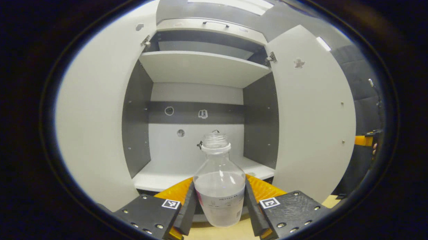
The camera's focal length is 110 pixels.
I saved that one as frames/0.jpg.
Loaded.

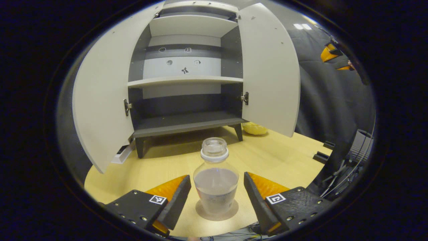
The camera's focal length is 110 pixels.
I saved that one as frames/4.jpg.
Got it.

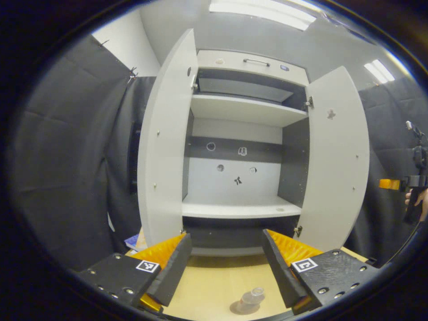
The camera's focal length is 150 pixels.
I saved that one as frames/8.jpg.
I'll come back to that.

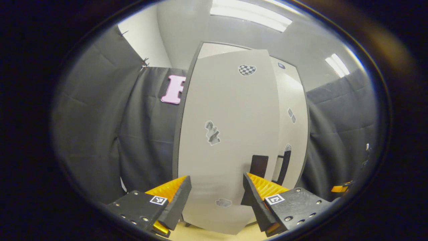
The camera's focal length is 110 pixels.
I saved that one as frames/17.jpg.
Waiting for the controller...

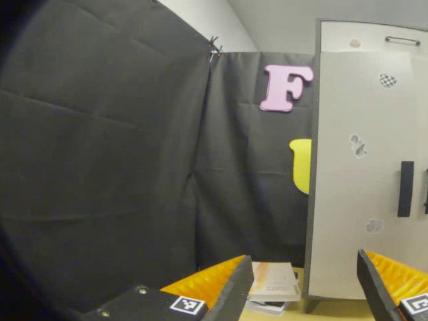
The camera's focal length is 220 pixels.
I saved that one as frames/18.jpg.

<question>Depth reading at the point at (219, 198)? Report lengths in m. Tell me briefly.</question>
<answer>The camera is 1.149 m from the point at (219, 198).</answer>
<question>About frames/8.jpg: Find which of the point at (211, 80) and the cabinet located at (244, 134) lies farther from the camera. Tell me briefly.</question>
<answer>That's the cabinet located at (244, 134).</answer>
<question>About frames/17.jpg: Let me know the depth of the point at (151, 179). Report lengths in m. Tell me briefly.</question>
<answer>It's 0.661 m away.</answer>
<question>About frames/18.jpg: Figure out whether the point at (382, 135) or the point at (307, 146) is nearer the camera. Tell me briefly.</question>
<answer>The point at (382, 135) sits closer.</answer>
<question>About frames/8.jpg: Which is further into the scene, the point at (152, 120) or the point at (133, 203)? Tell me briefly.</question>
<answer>The point at (133, 203), by depth.</answer>
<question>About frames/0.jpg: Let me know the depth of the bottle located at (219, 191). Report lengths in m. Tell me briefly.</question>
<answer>I'd say 0.090 m.</answer>
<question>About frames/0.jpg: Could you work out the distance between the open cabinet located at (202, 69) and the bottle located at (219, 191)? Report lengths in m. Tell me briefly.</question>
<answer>Around 0.459 m, point to point.</answer>
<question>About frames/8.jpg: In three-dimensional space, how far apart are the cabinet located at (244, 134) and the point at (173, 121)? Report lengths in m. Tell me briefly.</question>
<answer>approx 0.523 m</answer>
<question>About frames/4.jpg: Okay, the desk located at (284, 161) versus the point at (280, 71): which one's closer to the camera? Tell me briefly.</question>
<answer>The point at (280, 71) is in front.</answer>
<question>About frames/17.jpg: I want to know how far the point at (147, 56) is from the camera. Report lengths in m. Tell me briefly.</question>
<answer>0.962 m, roughly.</answer>
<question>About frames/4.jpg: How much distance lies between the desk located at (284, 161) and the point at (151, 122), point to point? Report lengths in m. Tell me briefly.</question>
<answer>Estimated: 0.581 m.</answer>
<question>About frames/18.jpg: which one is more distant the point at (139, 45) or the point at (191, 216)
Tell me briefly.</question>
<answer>The point at (191, 216), I'd say.</answer>
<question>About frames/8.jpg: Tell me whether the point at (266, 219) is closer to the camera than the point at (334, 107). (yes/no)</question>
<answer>no</answer>
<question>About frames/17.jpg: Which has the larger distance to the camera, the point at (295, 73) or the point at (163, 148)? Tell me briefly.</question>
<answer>It would be the point at (163, 148).</answer>
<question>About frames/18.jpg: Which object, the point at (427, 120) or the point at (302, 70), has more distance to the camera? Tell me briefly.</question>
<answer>The point at (302, 70) is further.</answer>
